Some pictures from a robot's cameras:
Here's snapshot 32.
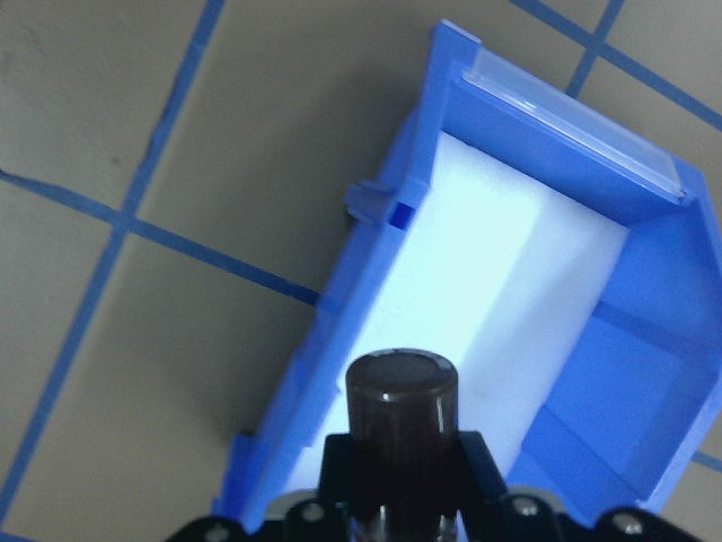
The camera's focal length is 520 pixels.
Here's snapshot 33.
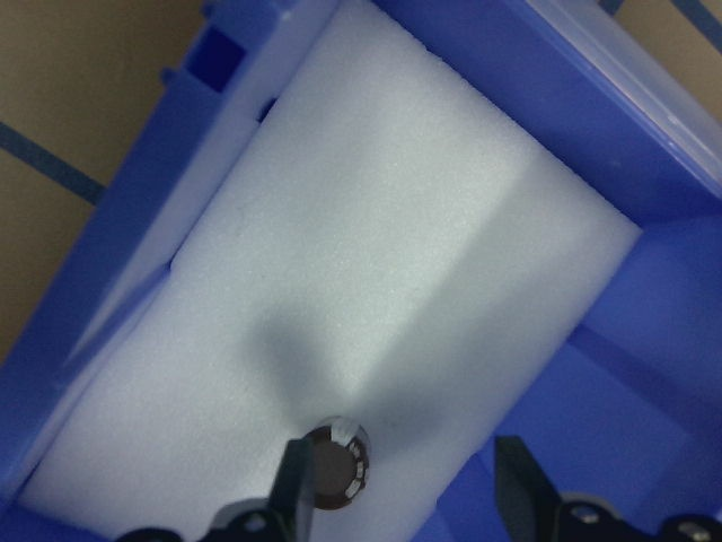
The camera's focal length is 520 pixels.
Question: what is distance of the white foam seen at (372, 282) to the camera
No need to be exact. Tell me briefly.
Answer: Approximately 24 cm.

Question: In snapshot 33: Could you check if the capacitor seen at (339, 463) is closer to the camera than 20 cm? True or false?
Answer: true

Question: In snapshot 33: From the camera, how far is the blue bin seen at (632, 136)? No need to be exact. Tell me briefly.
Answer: Roughly 20 cm from the viewpoint.

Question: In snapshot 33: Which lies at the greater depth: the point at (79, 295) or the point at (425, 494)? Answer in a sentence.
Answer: The point at (425, 494), it's more distant.

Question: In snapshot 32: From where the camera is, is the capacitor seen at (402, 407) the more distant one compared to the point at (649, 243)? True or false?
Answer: false

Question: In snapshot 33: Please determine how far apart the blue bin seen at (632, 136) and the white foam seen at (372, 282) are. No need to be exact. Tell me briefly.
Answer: Roughly 12 cm.

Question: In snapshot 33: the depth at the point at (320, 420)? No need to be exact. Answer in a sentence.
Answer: I'd say 25 cm.

